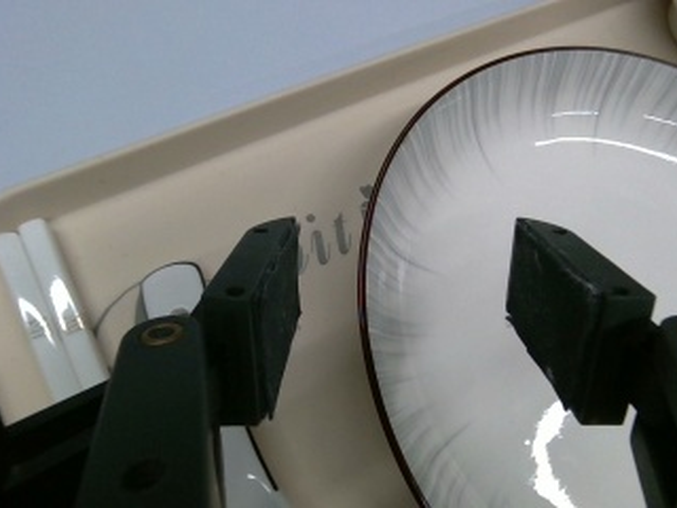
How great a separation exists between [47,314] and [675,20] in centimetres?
27.6

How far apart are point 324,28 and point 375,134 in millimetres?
54

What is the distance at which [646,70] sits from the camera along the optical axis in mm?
163

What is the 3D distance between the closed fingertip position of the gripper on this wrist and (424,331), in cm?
4.3

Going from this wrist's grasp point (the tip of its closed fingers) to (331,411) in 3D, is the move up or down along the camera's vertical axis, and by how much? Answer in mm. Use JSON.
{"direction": "down", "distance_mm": 44}

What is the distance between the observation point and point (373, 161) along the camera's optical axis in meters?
0.16

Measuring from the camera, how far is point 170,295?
0.14 metres

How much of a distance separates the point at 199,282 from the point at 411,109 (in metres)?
0.10

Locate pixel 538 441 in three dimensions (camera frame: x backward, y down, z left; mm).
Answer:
(-138, 58, -62)

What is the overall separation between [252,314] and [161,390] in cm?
1.8

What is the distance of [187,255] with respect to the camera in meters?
0.14

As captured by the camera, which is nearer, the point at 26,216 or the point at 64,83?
the point at 26,216

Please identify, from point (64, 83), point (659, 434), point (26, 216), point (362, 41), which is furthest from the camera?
point (362, 41)

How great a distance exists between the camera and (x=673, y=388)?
6.1 cm

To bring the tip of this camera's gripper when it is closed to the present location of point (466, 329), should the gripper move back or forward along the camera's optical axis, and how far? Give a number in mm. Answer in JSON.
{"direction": "forward", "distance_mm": 37}

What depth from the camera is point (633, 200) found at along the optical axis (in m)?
0.17

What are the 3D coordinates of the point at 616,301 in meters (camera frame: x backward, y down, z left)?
(-0.071, 0.008, -0.045)

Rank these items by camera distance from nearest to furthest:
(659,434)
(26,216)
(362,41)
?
(659,434) < (26,216) < (362,41)

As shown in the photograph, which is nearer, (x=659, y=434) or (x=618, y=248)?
(x=659, y=434)

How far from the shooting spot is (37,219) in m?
0.14

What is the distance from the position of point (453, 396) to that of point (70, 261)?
121mm

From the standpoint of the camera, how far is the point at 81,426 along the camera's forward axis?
0.07 metres

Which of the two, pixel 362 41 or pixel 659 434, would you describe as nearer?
pixel 659 434

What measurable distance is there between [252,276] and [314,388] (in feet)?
0.21

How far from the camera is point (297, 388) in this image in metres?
0.14

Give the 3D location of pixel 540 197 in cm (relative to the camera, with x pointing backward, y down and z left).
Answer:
(-16.7, -2.1, -7.6)

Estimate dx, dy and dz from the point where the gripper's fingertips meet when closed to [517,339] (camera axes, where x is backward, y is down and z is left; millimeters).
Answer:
(-37, 26, -41)
